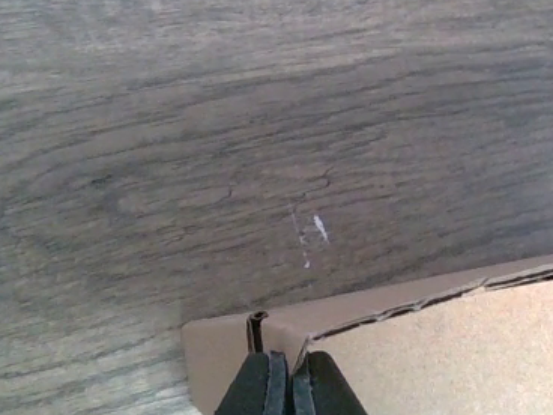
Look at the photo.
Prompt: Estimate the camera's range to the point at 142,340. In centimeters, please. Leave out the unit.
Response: 23.0

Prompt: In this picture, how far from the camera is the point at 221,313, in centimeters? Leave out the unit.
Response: 24.0

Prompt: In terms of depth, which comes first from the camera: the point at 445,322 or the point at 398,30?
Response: point at 445,322

